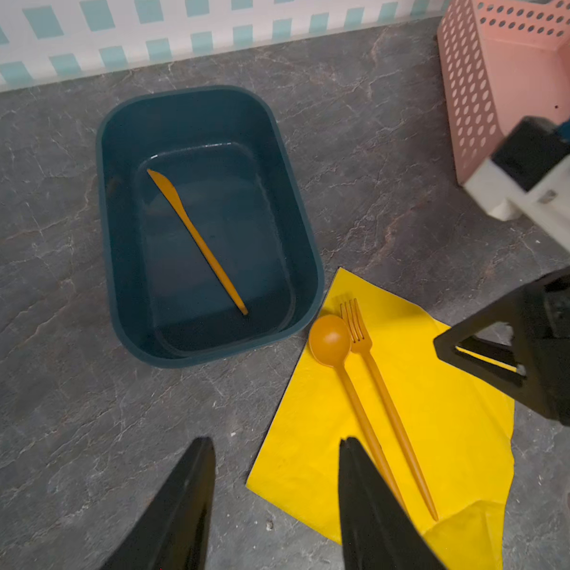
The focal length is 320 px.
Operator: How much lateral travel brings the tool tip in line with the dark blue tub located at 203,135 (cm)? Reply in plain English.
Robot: The lateral move that lines the hand up with the dark blue tub located at 203,135 is 7.4 cm left.
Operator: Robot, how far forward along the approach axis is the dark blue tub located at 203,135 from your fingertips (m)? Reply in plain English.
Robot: The along-axis distance from the fingertips to the dark blue tub located at 203,135 works out to 0.318 m.
